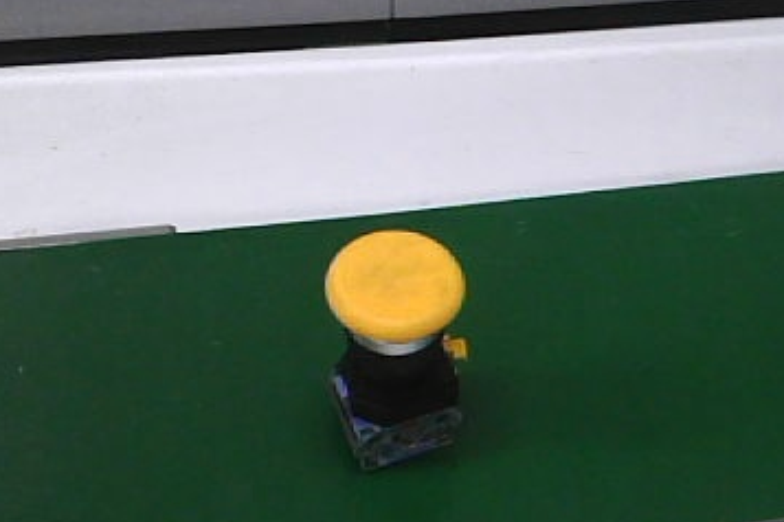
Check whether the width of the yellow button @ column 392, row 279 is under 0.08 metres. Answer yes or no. Yes.
